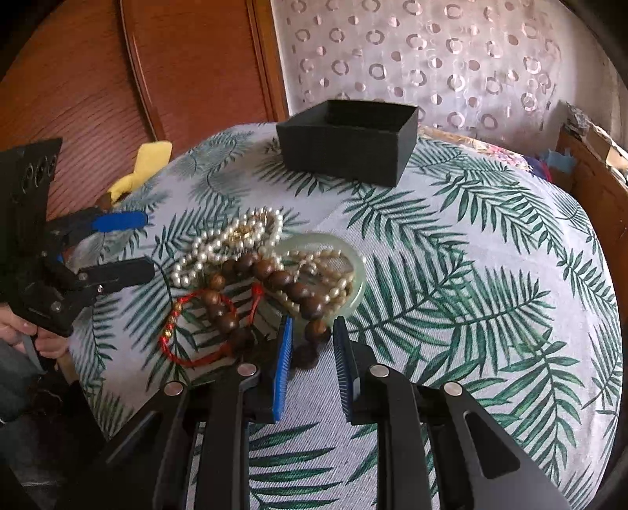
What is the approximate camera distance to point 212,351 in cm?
13.0

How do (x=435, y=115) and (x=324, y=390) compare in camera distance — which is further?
(x=435, y=115)

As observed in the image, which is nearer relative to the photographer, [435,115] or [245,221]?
[245,221]

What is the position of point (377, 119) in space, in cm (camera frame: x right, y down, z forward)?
(8.4, -18.8, 26.6)

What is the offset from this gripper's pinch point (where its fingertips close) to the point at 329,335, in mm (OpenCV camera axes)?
(7, 0, -9)

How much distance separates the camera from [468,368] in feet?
0.34

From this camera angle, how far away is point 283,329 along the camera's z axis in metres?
0.10

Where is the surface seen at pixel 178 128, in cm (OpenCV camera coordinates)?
(-54.8, -55.5, 75.8)

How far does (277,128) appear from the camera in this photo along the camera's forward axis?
21.9cm

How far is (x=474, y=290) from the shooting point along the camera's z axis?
5.18 inches

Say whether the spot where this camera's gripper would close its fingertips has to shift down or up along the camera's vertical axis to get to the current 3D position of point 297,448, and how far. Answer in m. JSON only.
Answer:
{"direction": "down", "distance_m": 0.052}

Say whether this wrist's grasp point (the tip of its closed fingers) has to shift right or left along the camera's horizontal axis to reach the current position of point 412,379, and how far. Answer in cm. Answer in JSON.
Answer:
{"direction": "right", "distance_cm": 5.0}

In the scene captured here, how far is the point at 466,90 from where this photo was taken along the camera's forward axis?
1179 millimetres

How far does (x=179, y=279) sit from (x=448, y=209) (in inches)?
9.07

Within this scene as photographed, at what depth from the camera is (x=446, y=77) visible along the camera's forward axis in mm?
1190

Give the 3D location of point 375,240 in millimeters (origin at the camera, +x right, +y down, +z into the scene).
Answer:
(45, -17, 171)

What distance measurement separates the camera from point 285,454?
89 millimetres

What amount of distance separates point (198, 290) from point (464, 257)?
19.4cm

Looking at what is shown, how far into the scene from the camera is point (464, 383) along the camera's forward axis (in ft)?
0.32

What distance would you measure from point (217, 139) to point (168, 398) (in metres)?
0.47

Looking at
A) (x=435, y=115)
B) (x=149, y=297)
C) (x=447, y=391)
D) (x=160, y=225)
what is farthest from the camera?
(x=435, y=115)

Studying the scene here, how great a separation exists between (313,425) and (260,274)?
0.09m

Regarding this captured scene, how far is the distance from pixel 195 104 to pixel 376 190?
1.00m

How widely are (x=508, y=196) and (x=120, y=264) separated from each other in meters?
0.34

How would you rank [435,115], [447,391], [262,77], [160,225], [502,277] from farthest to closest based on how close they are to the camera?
[435,115], [262,77], [160,225], [502,277], [447,391]

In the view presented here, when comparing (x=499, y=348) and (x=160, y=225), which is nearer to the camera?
(x=499, y=348)

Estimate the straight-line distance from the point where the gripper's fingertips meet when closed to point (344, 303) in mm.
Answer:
24
